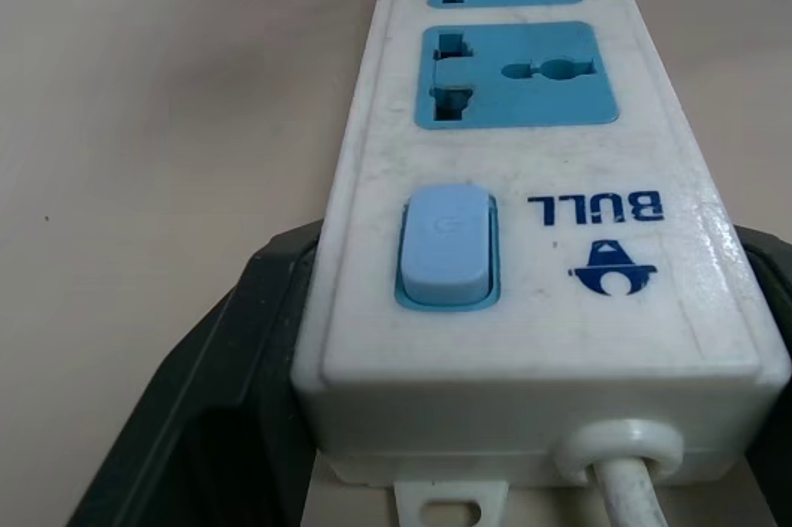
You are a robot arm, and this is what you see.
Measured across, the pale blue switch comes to 0.4in.
